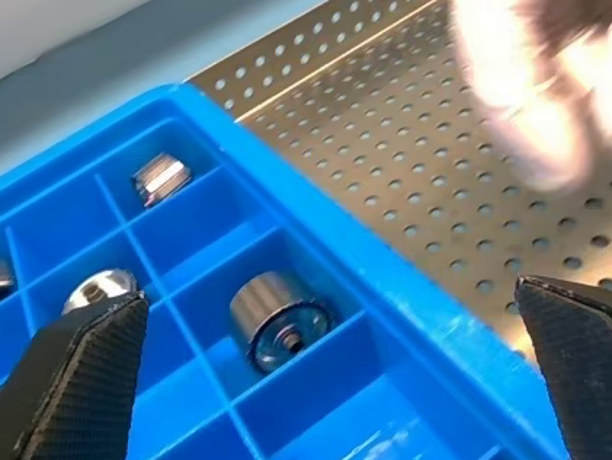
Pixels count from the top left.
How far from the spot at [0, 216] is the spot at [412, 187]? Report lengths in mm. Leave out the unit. 200
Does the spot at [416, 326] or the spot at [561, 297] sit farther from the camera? spot at [416, 326]
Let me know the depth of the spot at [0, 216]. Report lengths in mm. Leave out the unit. 263
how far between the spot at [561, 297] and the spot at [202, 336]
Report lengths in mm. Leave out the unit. 157
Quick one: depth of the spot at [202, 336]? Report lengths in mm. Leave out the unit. 223
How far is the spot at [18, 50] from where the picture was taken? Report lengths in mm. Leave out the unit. 479
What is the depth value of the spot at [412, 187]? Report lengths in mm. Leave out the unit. 288
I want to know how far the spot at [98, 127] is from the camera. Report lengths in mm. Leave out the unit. 274
